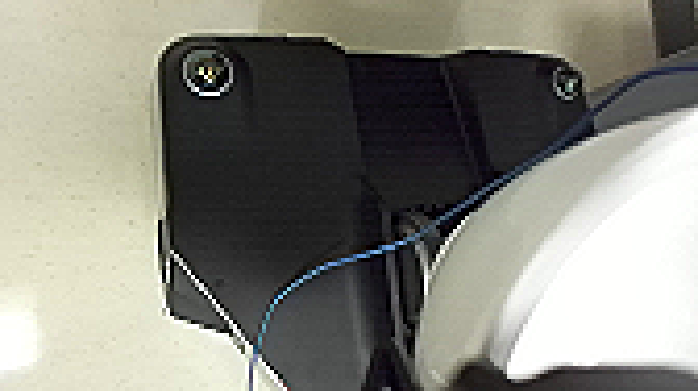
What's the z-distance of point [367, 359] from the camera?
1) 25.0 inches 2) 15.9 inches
2
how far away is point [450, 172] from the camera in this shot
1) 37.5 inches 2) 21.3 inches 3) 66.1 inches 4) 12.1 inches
2
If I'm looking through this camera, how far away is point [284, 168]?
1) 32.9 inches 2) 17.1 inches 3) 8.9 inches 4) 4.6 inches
2
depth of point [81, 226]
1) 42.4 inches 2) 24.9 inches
2
